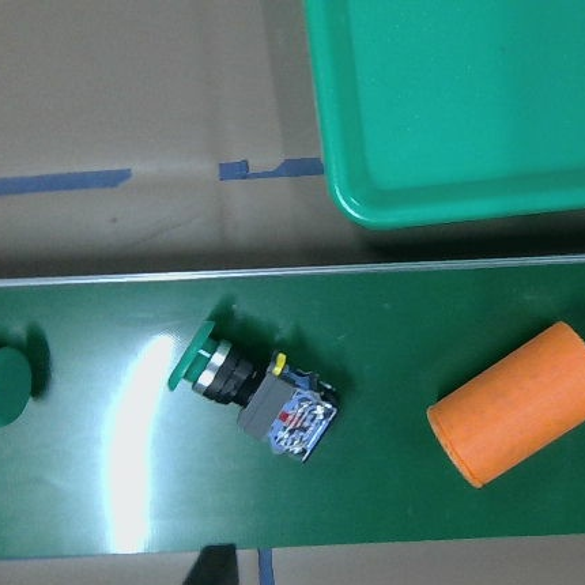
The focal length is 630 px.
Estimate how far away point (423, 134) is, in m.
0.358
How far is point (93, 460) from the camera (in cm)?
32.7
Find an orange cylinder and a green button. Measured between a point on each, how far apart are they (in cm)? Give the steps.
Orange cylinder: at (542, 391), depth ≈ 29.7 cm
Green button: at (3, 387), depth ≈ 30.2 cm
Difference in the image plane ≈ 25.6 cm
Depth difference = 30.2 − 29.7 = 0.5 cm
Distance = √(difference in the image plane² + depth difference²) = √(25.6² + 0.5²) = 25.6 cm
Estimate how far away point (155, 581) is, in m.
0.421
